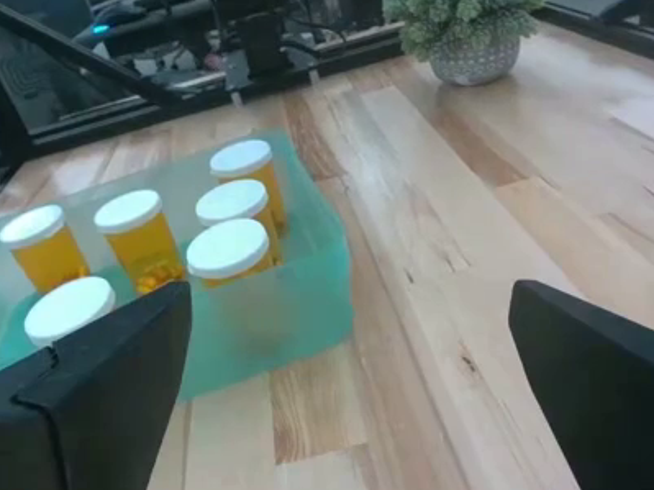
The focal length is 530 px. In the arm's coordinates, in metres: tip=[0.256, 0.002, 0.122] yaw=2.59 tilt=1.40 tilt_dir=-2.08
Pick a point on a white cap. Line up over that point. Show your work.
White cap: pixel (79, 302)
Going straight down, the gripper lands: below the picture
Offset right in the picture ≈ -0.142 m
Offset up in the picture ≈ 0.120 m
Picture right, in the arm's axes = (cos(yaw), sin(yaw)) = (cos(2.59), sin(2.59)) = (-0.852, 0.524)
Picture up, in the arm's axes = (-sin(yaw), cos(yaw)) = (-0.524, -0.852)
Move = offset right × picture right + offset up × picture up = -0.142 × (-0.852, 0.524) + 0.120 × (-0.524, -0.852) = (0.058, -0.177) m
New position = tip + move = (0.256, 0.002) + (0.058, -0.177) = (0.314, -0.175) m
Length of the move = √(0.058² + (-0.177)²) = 0.186 m
Lined up already (within 0.02 m)? 0.186 ≥ 0.02, so no
